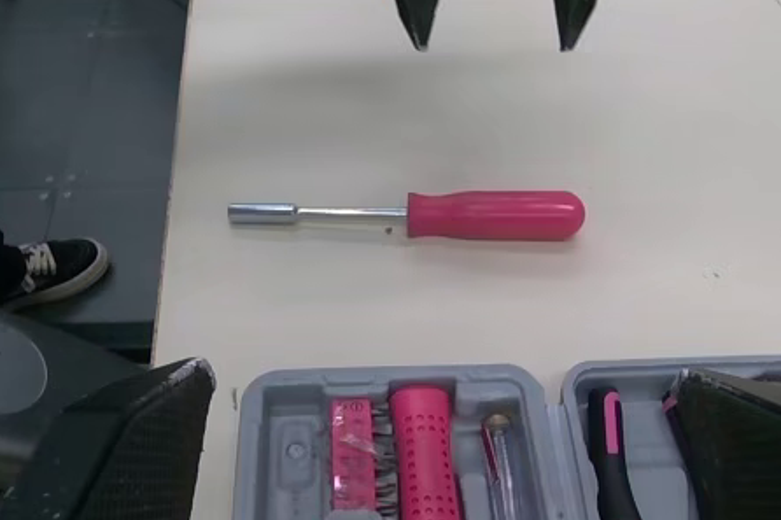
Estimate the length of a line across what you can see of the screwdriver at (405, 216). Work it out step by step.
Physical size: about 17.2 cm
Opposite edges: (228, 216), (583, 216)
Apparent size = 583 - 228 = 355 px
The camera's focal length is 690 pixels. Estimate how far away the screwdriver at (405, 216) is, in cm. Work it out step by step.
Distance = focal length * physical size / apparent size = 690 * 17.2 / 355 = 33.4 cm
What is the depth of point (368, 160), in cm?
36.5
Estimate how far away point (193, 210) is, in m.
0.34
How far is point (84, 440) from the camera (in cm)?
6.9
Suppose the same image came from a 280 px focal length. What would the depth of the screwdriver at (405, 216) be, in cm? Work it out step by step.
Distance = focal length * physical size / apparent size = 280 * 17.2 / 355 = 13.6 cm
